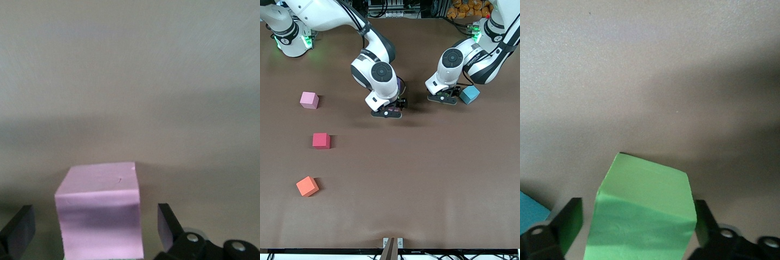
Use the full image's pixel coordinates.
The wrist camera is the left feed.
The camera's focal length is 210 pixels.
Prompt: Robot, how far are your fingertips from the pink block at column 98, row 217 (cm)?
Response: 2

